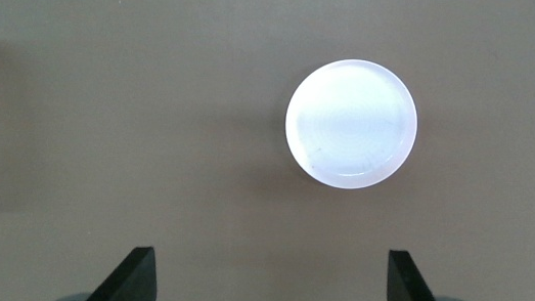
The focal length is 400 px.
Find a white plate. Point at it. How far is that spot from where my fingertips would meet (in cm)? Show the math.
Where the fingertips would meet: pixel (275, 259), depth ≈ 16.4 cm
White plate: pixel (352, 113), depth ≈ 56.6 cm
Ahead = object depth − fingertip depth = 56.6 − 16.4 = 40.2 cm
Right of the fingertips ≈ 8.4 cm
Down from the fingertips ≈ -6.3 cm
Total distance = √(ahead² + right² + down²) = √(40.2² + 8.4² + (-6.3)²) = 41.5 cm
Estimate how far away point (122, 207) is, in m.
0.594
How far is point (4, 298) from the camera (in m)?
0.616
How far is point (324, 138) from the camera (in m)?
0.569
